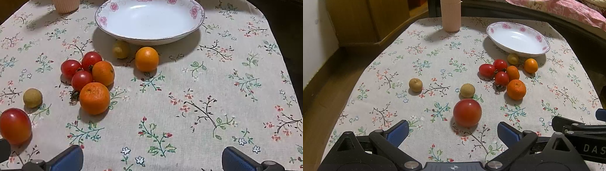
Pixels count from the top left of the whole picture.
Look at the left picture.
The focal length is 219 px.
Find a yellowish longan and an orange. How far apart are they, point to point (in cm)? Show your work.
Yellowish longan: at (120, 49), depth ~ 29.7 cm
Orange: at (147, 58), depth ~ 27.9 cm
Difference across the image ~ 4.1 cm
Depth difference = 29.7 - 27.9 = 1.8 cm
Total distance = sqrt(difference across the image**2 + depth difference**2) = sqrt(4.1**2 + 1.8**2) = 4.5 cm
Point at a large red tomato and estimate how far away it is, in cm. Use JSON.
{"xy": [15, 125], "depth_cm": 20.4}
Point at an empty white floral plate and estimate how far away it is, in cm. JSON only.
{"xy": [106, 9], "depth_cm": 36.5}
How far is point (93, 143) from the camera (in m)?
0.226
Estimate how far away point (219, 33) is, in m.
0.355
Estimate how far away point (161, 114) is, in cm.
24.9
